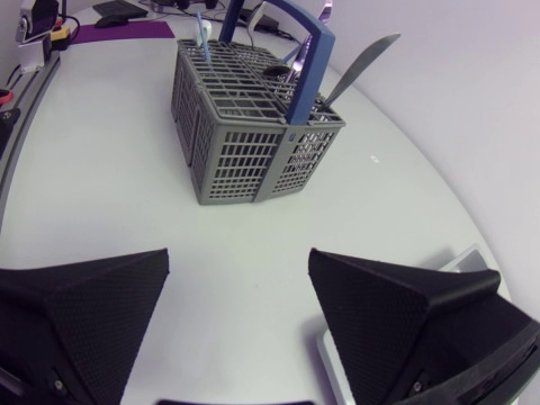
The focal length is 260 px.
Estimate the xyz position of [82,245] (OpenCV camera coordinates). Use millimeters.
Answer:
(-181, 46, 199)

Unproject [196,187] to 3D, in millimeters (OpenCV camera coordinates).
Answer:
(-82, -17, 279)

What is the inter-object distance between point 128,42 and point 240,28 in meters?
0.54

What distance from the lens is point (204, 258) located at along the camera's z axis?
244mm

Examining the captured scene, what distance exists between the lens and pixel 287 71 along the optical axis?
272 millimetres

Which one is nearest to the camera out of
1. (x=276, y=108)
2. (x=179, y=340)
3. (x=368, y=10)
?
(x=179, y=340)

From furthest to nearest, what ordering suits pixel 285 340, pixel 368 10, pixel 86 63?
1. pixel 368 10
2. pixel 86 63
3. pixel 285 340

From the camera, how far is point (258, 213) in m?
0.30

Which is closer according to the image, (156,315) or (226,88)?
(156,315)

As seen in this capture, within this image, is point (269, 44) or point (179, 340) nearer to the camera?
point (179, 340)

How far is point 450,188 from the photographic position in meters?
0.58

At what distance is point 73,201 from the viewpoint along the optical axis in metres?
0.22

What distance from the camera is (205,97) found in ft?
0.68

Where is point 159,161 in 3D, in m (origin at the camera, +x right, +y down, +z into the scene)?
(-0.140, -0.052, 0.300)

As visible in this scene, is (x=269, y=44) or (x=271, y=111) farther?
(x=269, y=44)

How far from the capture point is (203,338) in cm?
19.4

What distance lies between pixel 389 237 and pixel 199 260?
274 millimetres

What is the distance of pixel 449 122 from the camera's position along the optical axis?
545mm

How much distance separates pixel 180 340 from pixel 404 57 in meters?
0.84

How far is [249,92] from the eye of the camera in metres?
0.24

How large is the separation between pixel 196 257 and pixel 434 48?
0.77 metres

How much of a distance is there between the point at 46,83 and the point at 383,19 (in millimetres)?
930

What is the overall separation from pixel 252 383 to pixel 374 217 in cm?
28.8
